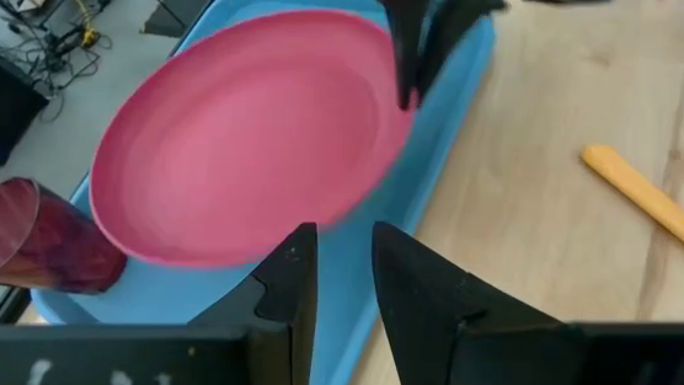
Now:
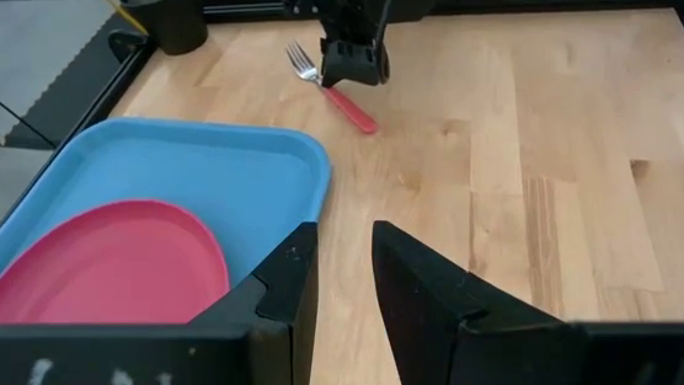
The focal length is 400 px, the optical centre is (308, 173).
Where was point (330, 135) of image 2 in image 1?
hidden
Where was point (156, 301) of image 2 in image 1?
[295, 158]
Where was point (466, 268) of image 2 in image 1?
[664, 160]
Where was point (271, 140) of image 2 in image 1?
hidden
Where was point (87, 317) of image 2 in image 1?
[231, 166]
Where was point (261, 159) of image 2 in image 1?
hidden
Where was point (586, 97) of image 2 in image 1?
out of view
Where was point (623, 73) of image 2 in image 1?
out of view
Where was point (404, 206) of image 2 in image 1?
[585, 83]
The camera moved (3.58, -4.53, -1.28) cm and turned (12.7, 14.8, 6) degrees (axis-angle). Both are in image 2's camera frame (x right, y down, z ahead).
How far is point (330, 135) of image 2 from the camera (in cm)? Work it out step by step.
Same point in image 1: hidden, so can't triangulate
Depth: about 46.4 cm
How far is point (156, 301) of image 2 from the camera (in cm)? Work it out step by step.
Same point in image 1: (295, 158)
Lens distortion: small
With the camera's turn undone = (295, 158) rotated by (-12.7, -14.8, -6) degrees = (190, 256)
Disparity in y = 256 - 301 = -45 px
Pixels from centre = 256 - 173 = 83 px
Depth = (focal length * move down - pixels from centre * move ahead) / disparity = (400 * (-4.53) - 83 * (-1.28)) / (-45) = (-1812 - (-106.24)) / (-45) = -1705.76 / (-45) = 37.9 cm
